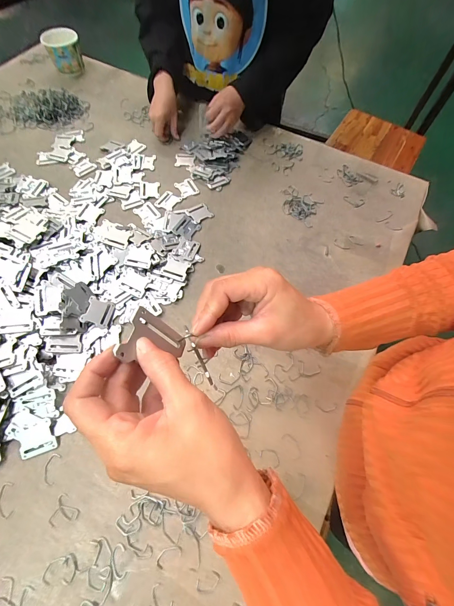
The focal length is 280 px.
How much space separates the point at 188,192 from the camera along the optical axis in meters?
0.64

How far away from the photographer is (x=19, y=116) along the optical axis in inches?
28.59

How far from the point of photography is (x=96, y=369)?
173 millimetres

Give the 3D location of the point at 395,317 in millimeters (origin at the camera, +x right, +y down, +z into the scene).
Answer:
(156, 13, 261)

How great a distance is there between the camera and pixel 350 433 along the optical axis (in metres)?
0.37

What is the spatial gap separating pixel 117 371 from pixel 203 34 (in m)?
0.80

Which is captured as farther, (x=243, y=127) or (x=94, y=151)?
(x=243, y=127)

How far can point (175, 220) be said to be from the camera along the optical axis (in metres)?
0.60

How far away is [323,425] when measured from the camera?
43.7 cm

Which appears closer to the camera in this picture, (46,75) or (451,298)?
(451,298)

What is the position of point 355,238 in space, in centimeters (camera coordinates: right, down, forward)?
(27.9, -14.0, 61.3)

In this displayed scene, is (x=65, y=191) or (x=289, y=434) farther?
(x=65, y=191)

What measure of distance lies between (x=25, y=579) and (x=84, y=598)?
0.08 metres

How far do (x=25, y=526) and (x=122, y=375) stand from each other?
373 mm

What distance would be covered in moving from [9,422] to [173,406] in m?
0.40

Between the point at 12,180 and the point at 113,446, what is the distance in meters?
0.72

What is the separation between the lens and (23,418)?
16.44 inches

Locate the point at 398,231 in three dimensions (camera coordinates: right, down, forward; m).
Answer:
(0.377, -0.158, 0.622)

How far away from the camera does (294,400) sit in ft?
1.49

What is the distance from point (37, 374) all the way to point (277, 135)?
0.76 metres

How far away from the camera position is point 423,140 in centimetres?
108.2

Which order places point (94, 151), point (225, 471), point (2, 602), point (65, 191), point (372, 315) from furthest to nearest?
point (94, 151) → point (65, 191) → point (2, 602) → point (372, 315) → point (225, 471)

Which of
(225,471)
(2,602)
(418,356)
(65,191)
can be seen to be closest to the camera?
(225,471)
